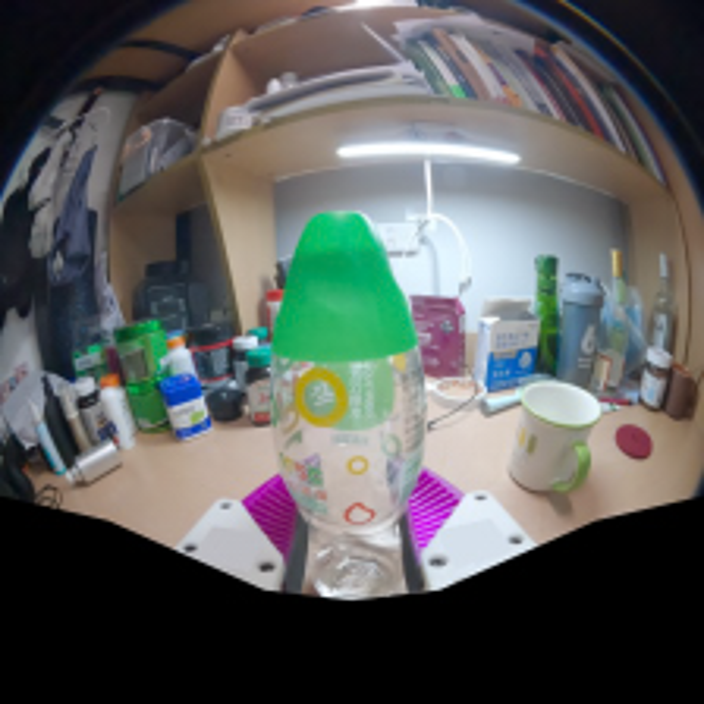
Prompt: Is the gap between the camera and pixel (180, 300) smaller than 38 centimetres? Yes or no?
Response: no

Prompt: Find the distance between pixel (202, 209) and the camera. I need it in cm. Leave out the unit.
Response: 69.6

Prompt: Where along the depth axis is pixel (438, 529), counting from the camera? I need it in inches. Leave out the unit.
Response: 3.0

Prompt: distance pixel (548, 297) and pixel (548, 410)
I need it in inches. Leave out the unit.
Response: 11.2

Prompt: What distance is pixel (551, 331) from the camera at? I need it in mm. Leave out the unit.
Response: 436

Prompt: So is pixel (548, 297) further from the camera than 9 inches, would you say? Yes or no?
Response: yes

